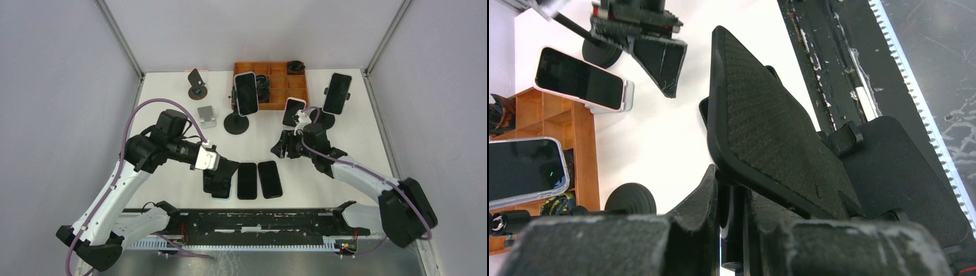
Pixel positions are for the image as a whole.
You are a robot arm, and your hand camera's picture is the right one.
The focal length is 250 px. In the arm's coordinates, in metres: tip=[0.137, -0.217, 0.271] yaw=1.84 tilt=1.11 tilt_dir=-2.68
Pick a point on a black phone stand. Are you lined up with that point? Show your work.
Black phone stand: pixel (760, 132)
Where the gripper would land if it went straight down: (793, 180)
Offset right in the picture: about 0.035 m, after correcting for the viewing angle (in raw pixels, the point is left of the landing spot)
Offset up in the picture: about 0.006 m
Picture right, in the arm's axes = (cos(yaw), sin(yaw)) = (cos(1.84), sin(1.84)) = (-0.266, 0.964)
Picture up, in the arm's axes = (-sin(yaw), cos(yaw)) = (-0.964, -0.266)
Move = offset right * picture right + offset up * picture up = 0.035 * (-0.266, 0.964) + 0.006 * (-0.964, -0.266) = (-0.015, 0.032) m
Goal = tip + move = (0.137, -0.217) + (-0.015, 0.032) = (0.122, -0.185) m
Distance to move = sqrt((-0.015)^2 + 0.032^2) = 0.035 m
Lined up (within 0.02 m)? 0.035 >= 0.02, so no
